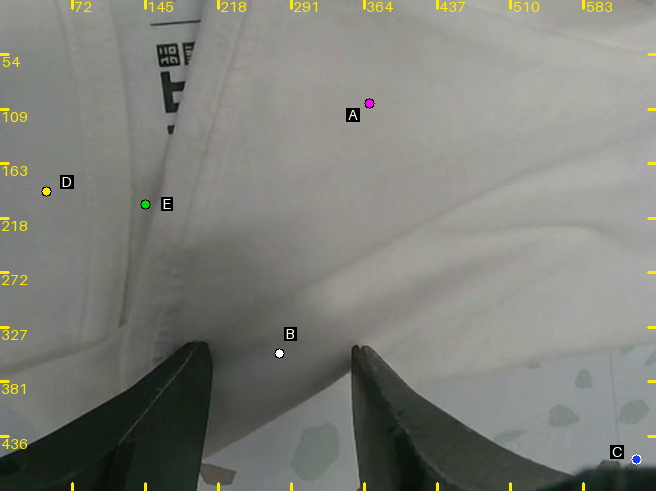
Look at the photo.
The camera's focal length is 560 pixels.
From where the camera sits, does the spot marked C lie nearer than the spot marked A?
nope
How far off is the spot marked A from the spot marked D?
approximately 8cm
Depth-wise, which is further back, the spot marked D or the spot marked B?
the spot marked B
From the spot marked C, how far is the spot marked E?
approximately 22cm
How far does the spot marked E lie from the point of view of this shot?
approximately 13cm
